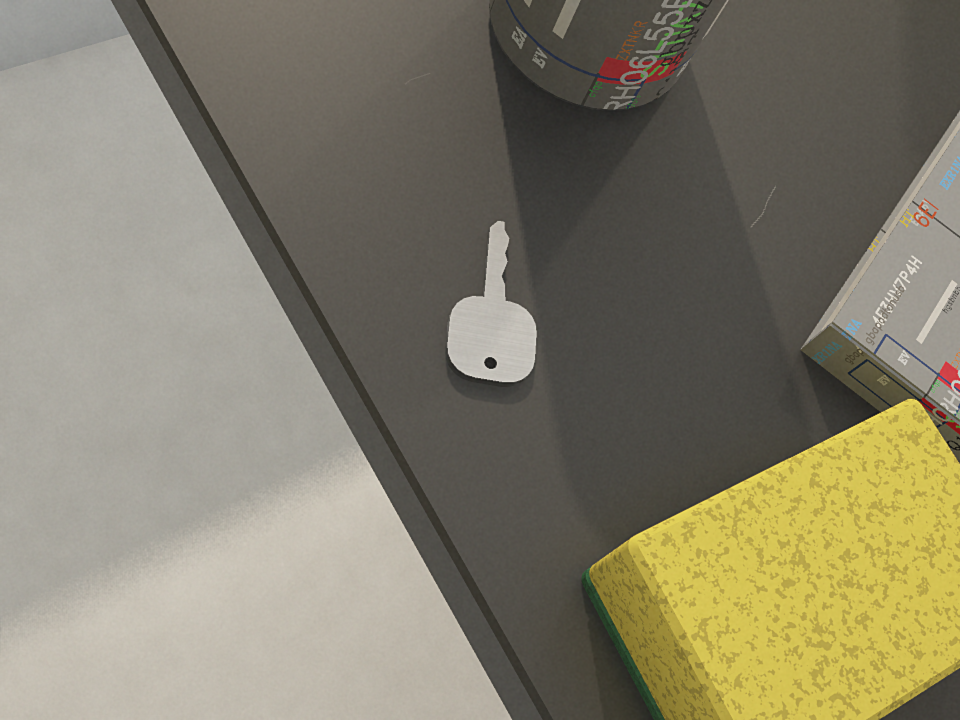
| the key at 491,327 range from camera (cm) | 34 |
| depth at the spot at 762,642 (cm) | 28 |
| the spot at 211,657/the spot at 157,3 farther from lens | spot at 211,657 |
| estimated 3D distance, the spot at 157,3 to the key at 491,327 (cm) | 15 |
| true distance the spot at 914,292 to the spot at 211,657 (cm) | 67 |
| estimated 3D distance, the spot at 762,642 to the spot at 872,347 (cm) | 11 |
